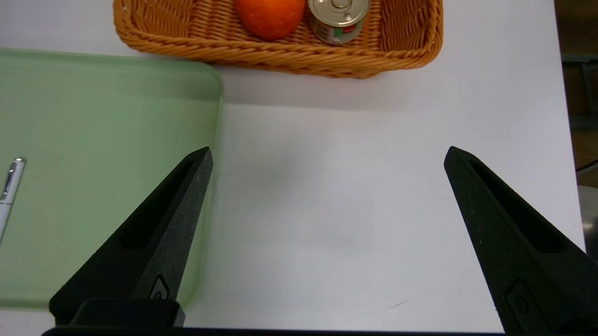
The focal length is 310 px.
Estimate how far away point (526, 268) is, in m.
0.08
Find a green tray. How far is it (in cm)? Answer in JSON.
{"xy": [106, 117], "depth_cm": 34.3}
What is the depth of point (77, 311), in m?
0.06
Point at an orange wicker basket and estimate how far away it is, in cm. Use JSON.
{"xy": [192, 29], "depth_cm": 35.3}
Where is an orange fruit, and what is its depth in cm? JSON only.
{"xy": [271, 17], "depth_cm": 30.5}
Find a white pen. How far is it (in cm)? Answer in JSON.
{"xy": [17, 166], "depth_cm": 31.7}
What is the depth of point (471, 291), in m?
0.32
